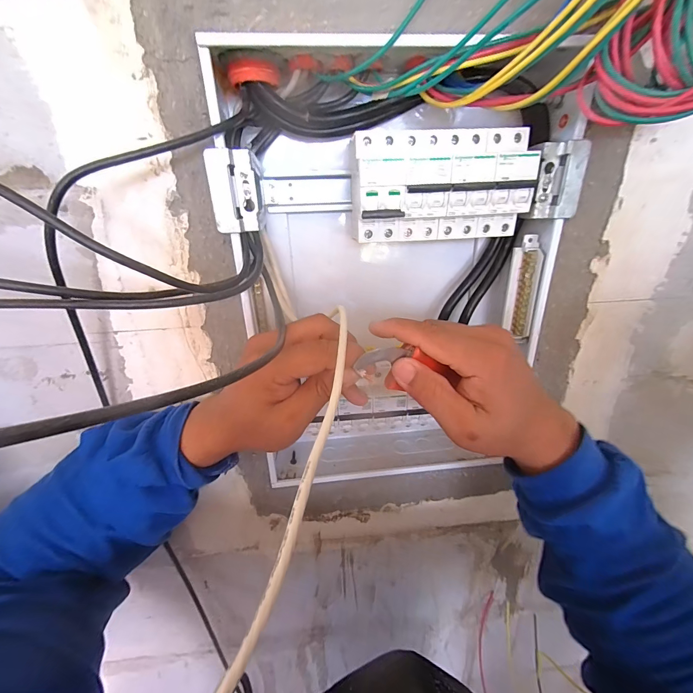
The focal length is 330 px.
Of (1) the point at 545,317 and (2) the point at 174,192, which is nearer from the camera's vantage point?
(2) the point at 174,192

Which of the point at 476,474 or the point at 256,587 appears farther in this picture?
the point at 256,587

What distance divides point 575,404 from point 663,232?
18.5cm

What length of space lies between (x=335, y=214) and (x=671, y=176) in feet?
0.969

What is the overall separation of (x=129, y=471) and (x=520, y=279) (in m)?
0.388

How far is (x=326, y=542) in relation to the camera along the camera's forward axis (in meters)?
0.427

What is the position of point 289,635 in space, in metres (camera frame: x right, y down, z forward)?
(-0.087, 0.443, 0.506)

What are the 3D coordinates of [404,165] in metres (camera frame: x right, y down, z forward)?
(0.045, -0.140, 0.256)

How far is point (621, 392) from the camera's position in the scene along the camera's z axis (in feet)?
1.230

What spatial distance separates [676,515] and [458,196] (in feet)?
1.816

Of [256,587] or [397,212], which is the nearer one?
[397,212]

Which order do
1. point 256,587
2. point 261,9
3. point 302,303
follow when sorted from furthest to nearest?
point 256,587 → point 302,303 → point 261,9

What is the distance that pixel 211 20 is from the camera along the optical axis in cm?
21.8

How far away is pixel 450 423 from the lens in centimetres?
22.7

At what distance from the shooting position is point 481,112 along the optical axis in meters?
0.321

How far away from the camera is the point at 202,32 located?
0.216 m

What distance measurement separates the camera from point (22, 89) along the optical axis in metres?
0.223

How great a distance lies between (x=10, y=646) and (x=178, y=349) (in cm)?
22.7

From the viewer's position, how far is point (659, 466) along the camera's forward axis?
0.433m

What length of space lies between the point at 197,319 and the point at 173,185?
0.107 m

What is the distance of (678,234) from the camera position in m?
0.306

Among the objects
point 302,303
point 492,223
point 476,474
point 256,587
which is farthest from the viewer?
point 256,587

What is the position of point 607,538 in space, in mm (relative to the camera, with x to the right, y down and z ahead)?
(179, 132, 227)
